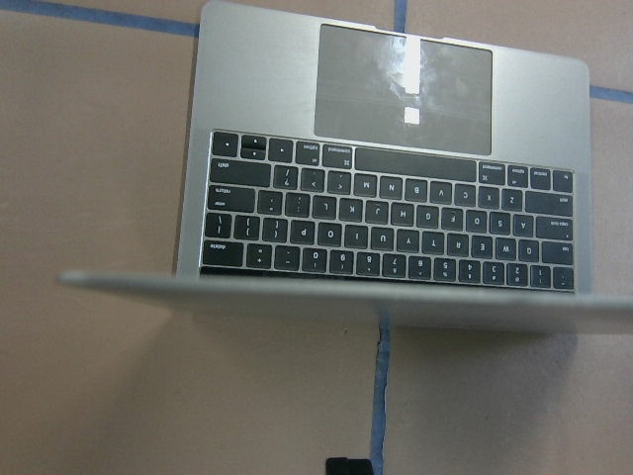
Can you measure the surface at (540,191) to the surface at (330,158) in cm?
16.5

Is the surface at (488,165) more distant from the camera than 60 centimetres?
No

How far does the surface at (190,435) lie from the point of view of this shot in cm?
30.0

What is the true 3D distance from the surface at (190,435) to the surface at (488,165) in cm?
28.5

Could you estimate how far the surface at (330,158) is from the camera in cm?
32.8

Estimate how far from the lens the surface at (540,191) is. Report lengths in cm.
35.3

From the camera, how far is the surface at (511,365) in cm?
34.2

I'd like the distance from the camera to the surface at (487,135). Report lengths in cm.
35.1

